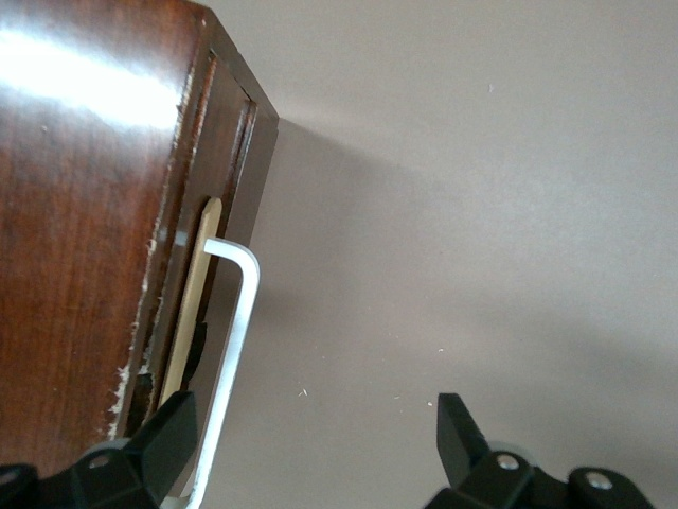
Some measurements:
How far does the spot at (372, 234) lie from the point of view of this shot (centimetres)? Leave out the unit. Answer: 36.8
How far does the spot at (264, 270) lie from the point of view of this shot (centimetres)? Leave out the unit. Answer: 37.1
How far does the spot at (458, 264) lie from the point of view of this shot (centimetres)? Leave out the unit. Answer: 37.4
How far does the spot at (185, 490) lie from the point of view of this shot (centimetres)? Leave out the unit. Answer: 23.4
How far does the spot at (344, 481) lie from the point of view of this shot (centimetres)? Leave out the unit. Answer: 40.3
